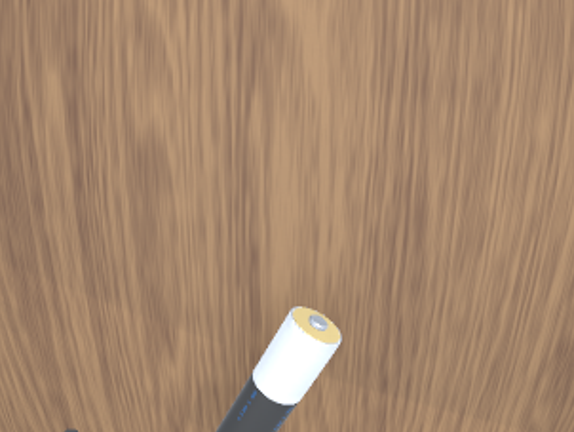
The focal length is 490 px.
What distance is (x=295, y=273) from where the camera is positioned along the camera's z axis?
117 millimetres

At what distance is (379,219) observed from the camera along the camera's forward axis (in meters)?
0.11

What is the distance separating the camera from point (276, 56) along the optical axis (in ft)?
0.34

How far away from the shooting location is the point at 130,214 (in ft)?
0.38

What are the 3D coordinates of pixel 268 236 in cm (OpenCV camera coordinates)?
(-0.4, 0.5, 11.5)

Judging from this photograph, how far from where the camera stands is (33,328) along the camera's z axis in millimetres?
129

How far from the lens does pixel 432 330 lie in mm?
119

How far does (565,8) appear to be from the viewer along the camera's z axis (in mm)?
93

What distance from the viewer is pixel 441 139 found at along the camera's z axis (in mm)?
105
